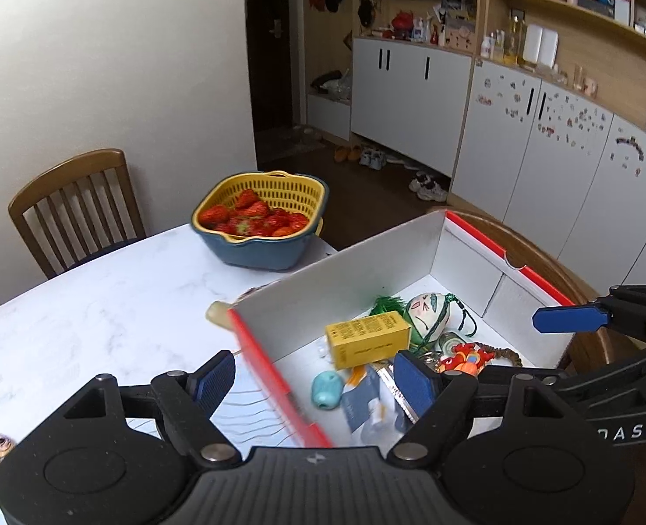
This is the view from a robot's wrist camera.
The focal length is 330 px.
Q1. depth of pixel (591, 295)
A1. Roughly 1.32 m.

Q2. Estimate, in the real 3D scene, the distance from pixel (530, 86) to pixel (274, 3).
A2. Roughly 2.20 m.

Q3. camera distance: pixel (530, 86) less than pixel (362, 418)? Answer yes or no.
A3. No.

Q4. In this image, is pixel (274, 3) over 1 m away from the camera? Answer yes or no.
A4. Yes.

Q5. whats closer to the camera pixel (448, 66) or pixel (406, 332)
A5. Pixel (406, 332).

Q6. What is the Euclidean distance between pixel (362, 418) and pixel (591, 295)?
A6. Roughly 1.77 m.

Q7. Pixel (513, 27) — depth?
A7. Roughly 1.30 m.

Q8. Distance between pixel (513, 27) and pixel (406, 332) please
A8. Roughly 2.05 m.

